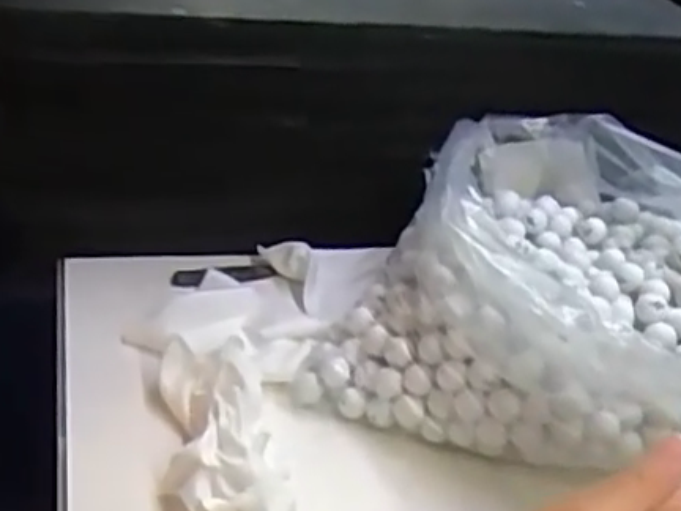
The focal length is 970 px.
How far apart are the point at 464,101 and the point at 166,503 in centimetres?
30.5

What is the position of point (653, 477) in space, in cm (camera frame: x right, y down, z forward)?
(11.9, 8.4, 37.3)

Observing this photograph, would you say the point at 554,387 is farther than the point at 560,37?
No

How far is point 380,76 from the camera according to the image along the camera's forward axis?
585mm

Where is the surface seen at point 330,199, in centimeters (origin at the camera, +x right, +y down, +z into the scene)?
(-0.7, -4.0, 68.6)

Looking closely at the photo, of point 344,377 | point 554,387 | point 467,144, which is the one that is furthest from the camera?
point 467,144

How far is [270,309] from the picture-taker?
22.52 inches

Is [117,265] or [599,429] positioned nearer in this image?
[599,429]

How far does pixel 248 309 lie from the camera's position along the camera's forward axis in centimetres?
56.8

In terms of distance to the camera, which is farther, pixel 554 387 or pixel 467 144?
pixel 467 144

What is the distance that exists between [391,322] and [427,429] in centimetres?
5.9

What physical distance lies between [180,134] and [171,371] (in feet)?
0.65

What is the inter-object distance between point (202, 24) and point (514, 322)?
0.24m

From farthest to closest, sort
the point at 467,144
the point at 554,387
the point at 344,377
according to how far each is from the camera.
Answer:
the point at 467,144
the point at 344,377
the point at 554,387

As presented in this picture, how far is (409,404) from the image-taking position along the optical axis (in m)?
0.50

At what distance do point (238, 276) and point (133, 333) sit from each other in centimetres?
9.3

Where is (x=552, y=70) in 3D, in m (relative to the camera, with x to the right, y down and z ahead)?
(0.137, -0.120, 0.622)

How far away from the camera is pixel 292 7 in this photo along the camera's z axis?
620mm

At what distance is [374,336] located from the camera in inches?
20.60

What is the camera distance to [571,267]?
532 millimetres

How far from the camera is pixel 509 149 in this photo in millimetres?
634

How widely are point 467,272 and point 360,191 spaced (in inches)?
7.41

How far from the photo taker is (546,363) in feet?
1.50
